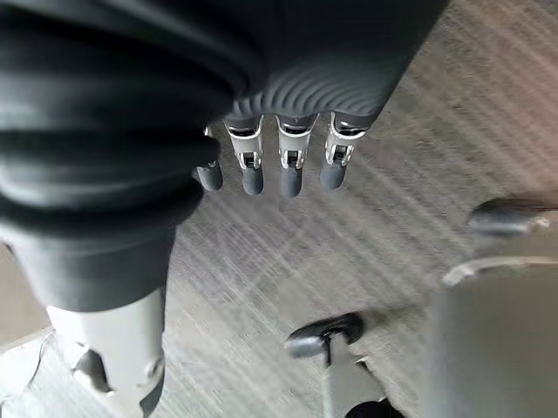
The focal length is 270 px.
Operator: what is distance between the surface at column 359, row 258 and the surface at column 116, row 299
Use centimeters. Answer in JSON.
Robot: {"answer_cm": 59.4}
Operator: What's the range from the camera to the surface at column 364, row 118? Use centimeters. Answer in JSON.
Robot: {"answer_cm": 12.5}
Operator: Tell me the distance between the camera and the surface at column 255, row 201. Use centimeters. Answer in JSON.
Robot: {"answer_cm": 65.1}
